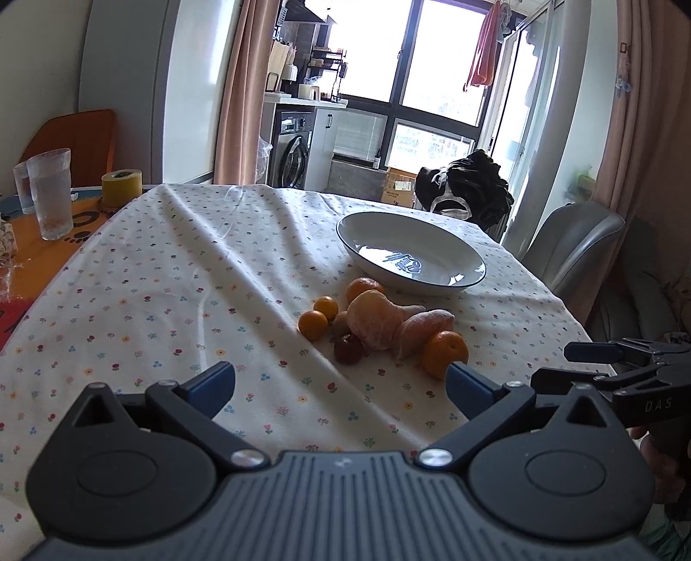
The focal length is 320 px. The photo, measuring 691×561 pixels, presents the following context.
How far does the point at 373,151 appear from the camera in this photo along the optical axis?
9.213 feet

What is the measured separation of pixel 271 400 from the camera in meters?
0.218

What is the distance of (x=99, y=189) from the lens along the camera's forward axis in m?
0.504

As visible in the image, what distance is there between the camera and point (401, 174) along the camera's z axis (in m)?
2.551

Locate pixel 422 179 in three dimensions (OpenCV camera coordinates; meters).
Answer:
(0.354, -0.474, 1.316)

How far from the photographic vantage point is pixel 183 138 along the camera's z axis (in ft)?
3.087

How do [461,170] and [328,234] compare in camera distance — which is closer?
[328,234]

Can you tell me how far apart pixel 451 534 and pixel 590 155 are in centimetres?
161.4

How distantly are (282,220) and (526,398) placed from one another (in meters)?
0.448

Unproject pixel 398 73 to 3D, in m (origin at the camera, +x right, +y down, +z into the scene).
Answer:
(0.508, -1.895, 2.348)

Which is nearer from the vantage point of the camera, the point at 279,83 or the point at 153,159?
the point at 153,159

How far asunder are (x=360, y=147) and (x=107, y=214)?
274.0 centimetres

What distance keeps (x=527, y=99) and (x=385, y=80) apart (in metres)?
1.382

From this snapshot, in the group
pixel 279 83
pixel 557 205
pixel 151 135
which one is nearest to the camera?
pixel 151 135

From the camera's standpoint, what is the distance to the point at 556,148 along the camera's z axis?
107.0 cm

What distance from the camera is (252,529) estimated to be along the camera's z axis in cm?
3.9

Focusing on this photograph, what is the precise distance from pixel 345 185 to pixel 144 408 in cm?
299.2

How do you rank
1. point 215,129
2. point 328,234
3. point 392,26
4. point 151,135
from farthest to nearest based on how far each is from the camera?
point 392,26 → point 215,129 → point 151,135 → point 328,234

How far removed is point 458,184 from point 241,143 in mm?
934

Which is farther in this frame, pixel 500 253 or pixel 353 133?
pixel 353 133

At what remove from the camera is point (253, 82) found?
110.9cm

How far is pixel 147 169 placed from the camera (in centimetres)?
88.6

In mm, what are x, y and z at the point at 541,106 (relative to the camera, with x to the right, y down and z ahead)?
(1026, -931, 1212)
